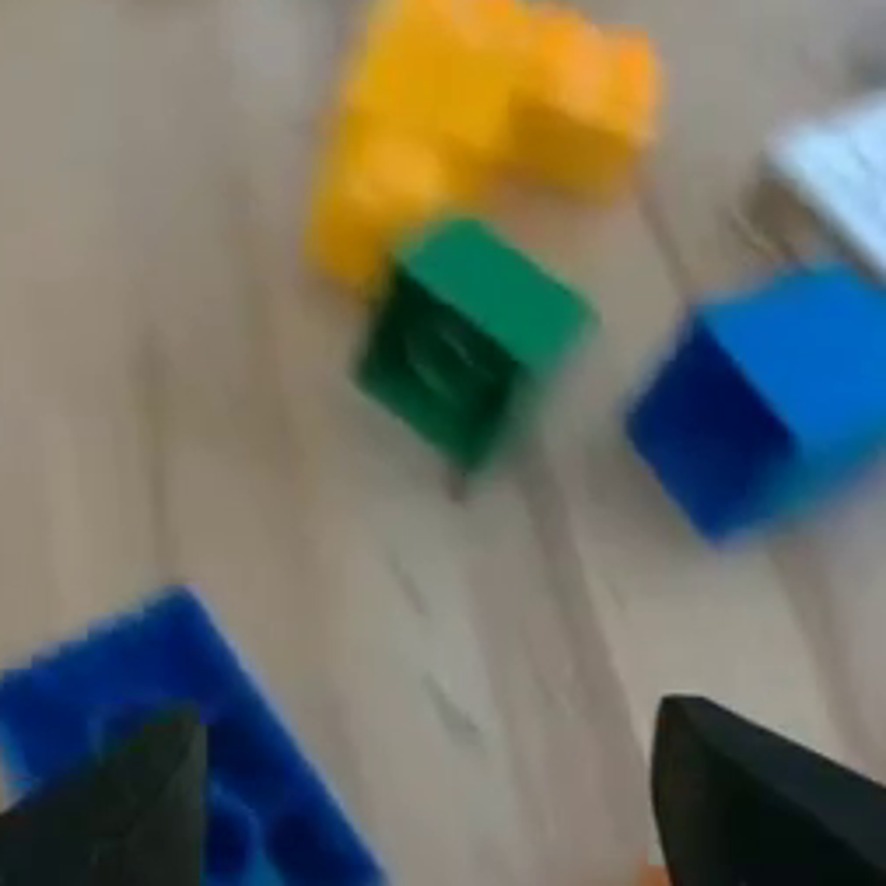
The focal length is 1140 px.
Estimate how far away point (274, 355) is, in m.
0.209
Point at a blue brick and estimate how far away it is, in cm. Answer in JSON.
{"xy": [821, 365], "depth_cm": 19.0}
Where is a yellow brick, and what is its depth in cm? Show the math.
Pixel: (586, 106)
Edge pixels: (576, 189), (598, 29)
Size in the image = sqrt((598 - 576)^2 + (189 - 29)^2) = 162 px
Actual size: about 3.4 cm
Distance = focal length * actual size / size in the image = 1140 * 3.4 / 162 = 23.9 cm
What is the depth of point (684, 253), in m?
0.246
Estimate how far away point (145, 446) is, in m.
0.193
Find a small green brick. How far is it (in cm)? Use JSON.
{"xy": [478, 320], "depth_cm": 18.1}
